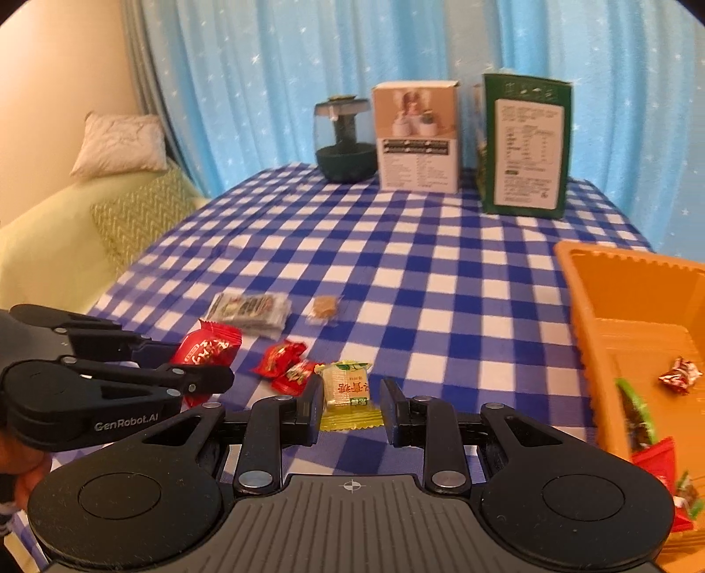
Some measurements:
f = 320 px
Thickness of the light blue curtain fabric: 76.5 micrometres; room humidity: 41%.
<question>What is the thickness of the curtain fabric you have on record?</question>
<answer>76.5 micrometres.</answer>
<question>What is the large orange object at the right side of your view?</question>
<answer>It is an open plastic bin with some wrapped items inside.</answer>
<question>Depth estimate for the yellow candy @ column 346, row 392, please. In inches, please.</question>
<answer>5.4</answer>
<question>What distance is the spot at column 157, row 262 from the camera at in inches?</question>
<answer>17.7</answer>
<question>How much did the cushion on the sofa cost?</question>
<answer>I can't tell from the photo.</answer>
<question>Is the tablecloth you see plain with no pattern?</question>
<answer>No, it's checkered.</answer>
